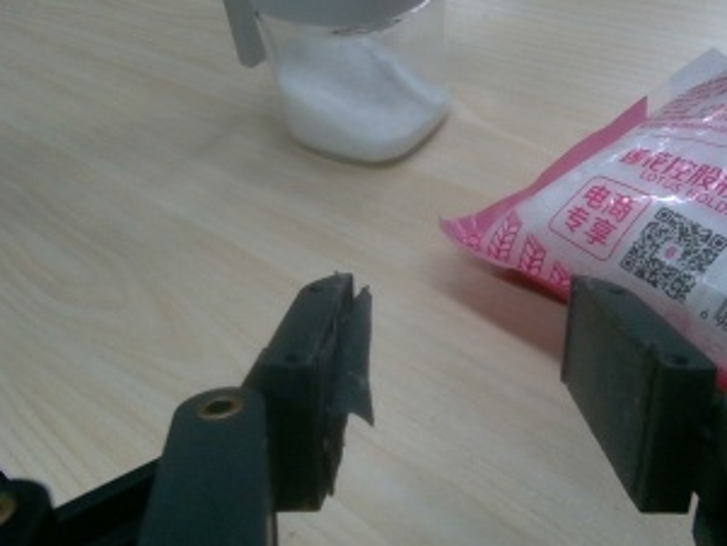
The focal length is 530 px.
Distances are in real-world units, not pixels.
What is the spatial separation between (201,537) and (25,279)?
235 mm

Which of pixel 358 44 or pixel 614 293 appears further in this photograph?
pixel 358 44

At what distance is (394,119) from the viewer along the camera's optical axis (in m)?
0.244

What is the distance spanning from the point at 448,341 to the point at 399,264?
4.2 centimetres

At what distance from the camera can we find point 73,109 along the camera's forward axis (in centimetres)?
33.9

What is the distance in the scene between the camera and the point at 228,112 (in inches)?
12.22

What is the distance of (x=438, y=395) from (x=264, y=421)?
11.4cm

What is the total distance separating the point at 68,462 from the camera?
0.178 m

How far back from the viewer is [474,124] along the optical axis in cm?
26.7

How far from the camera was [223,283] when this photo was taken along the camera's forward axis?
0.721 feet

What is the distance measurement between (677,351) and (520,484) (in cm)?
9.2

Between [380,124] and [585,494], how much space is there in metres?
0.173

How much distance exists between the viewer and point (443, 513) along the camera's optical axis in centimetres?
14.6

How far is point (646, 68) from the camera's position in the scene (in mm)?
278

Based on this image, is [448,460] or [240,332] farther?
[240,332]

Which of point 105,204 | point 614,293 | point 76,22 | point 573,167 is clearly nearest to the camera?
point 614,293

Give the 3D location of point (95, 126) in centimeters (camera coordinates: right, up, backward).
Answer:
(-15.5, 8.5, -32.1)

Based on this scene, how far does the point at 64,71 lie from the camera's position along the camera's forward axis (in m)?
0.378

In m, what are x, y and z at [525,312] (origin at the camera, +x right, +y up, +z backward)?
(0.059, -0.014, -0.185)

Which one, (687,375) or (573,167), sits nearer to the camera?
(687,375)

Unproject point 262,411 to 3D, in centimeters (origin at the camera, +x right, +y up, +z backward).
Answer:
(-1.2, -1.7, -6.6)

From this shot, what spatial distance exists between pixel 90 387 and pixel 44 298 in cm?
5.8

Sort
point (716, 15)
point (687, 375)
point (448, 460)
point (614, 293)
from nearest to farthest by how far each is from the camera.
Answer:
point (687, 375) < point (614, 293) < point (448, 460) < point (716, 15)
